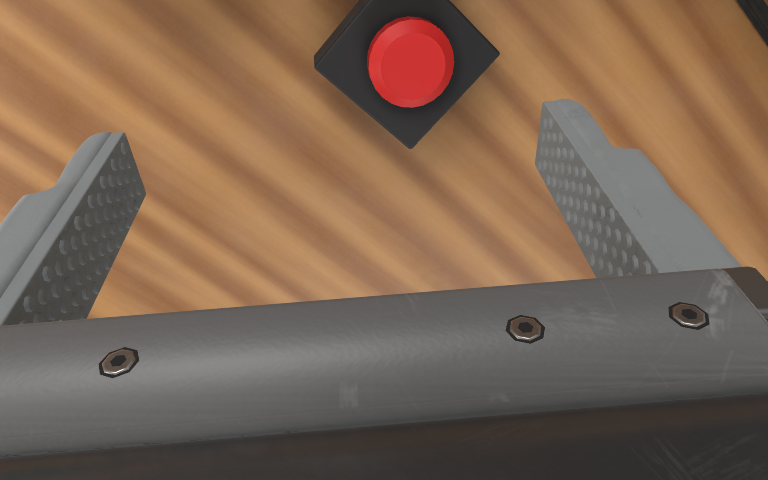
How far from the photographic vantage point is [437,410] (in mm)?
64

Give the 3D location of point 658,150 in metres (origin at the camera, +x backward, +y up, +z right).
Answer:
(-0.508, 0.078, 0.239)

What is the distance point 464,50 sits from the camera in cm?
38.9

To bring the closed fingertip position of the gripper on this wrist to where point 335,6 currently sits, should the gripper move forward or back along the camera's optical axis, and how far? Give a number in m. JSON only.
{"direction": "forward", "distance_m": 0.258}

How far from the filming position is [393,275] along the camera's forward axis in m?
0.538

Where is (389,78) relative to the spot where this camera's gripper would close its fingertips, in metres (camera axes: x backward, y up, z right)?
(-0.212, 0.078, 0.016)

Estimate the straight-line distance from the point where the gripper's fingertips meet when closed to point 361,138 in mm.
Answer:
314

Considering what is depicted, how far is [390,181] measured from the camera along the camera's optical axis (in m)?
0.492

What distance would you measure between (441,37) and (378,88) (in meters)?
0.051

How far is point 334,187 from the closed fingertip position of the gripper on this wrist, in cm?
32.9

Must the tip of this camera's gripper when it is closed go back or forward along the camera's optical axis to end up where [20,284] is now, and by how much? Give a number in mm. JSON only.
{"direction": "back", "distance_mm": 56}

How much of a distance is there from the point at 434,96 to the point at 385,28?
0.054 meters

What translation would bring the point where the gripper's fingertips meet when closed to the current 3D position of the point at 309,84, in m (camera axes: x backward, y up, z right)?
(-0.283, 0.093, -0.044)

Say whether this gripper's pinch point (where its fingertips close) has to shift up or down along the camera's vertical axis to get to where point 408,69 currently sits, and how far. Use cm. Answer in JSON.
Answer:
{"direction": "up", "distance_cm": 8.4}

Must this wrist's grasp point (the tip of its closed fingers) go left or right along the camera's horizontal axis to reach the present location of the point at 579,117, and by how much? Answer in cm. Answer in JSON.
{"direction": "right", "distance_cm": 6.2}

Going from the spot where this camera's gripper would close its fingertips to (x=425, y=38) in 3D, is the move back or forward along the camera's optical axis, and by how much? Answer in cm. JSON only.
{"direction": "forward", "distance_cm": 20.3}

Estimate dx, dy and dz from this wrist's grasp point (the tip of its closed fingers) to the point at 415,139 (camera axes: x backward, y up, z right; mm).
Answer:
(-254, 46, 35)

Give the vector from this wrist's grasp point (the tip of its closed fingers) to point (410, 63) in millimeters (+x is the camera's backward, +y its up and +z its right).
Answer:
(-209, 87, 29)

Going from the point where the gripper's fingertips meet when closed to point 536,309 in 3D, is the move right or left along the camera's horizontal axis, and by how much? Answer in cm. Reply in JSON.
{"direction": "right", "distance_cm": 3.2}

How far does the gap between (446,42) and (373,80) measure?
0.052 metres
